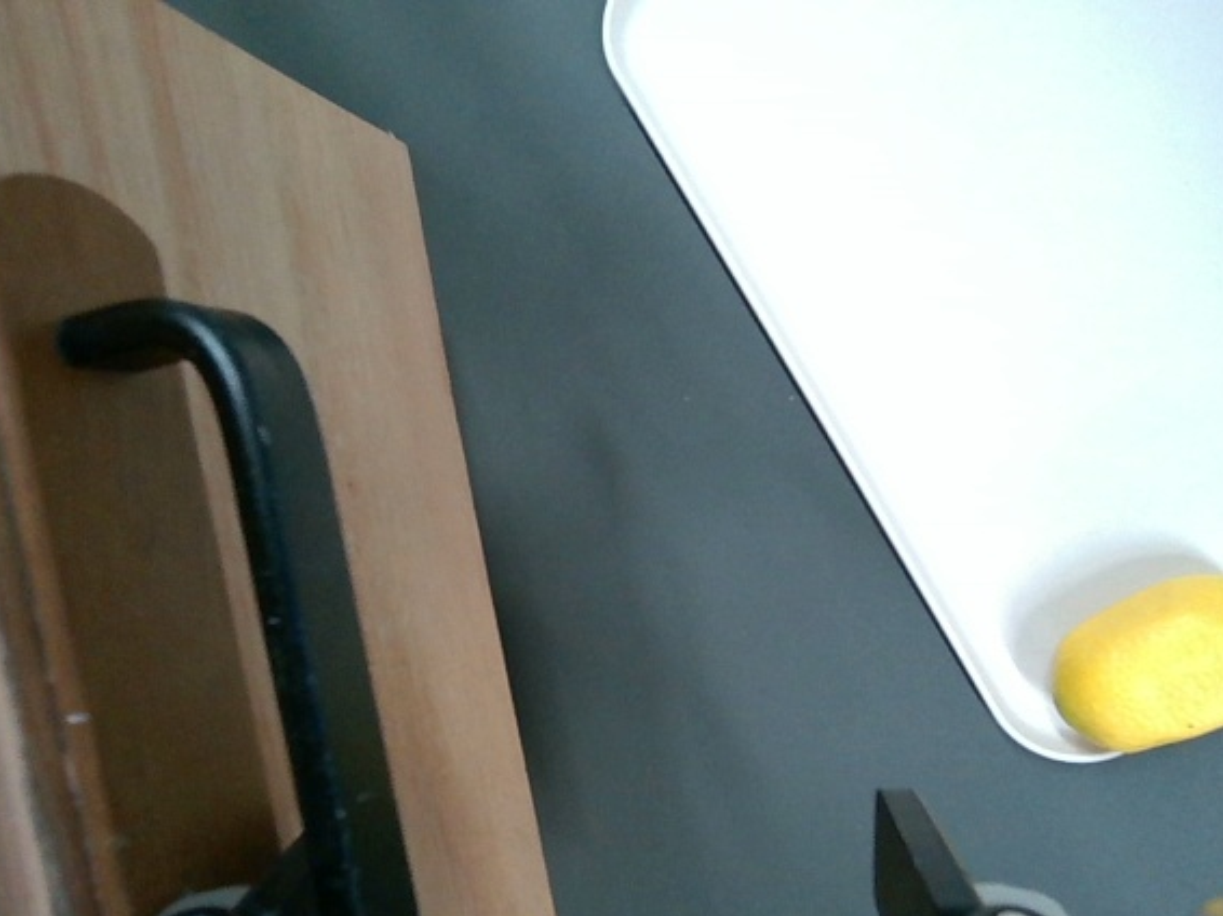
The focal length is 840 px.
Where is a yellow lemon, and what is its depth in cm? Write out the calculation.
Position in the image: (1185, 657)
Edge pixels: (1150, 588), (1198, 734)
Size in pixels = sqrt((1198 - 1150)^2 + (734 - 588)^2) = 154 px
Real size ≈ 5.3 cm
Distance from the camera = focal length * real size / size in pixels = 840 * 5.3 / 154 = 28.9 cm
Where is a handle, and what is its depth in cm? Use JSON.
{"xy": [247, 368], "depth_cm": 10.9}
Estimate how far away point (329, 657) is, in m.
0.109
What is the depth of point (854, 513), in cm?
36.3
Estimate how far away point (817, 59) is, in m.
0.343
